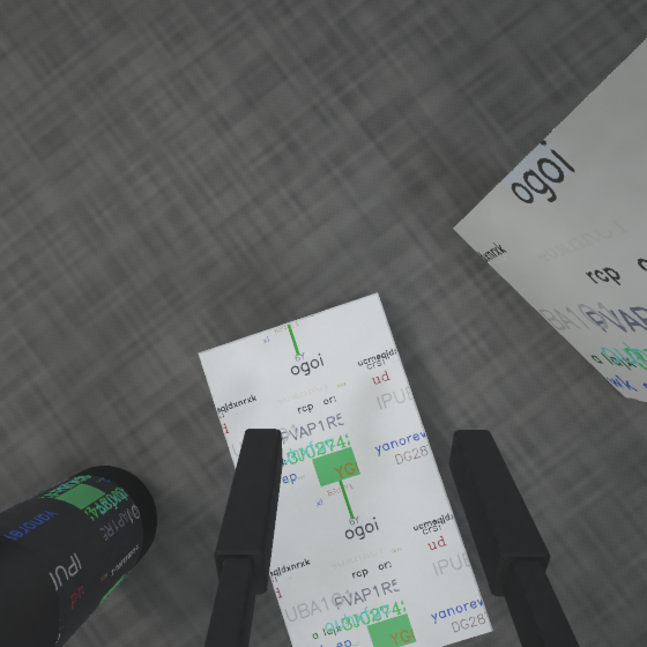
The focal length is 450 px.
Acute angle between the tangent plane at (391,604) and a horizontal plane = 0 deg
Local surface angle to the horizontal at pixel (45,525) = 90 deg
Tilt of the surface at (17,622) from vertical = 27 deg
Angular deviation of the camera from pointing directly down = 3 deg
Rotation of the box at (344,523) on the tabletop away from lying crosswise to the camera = 71 deg
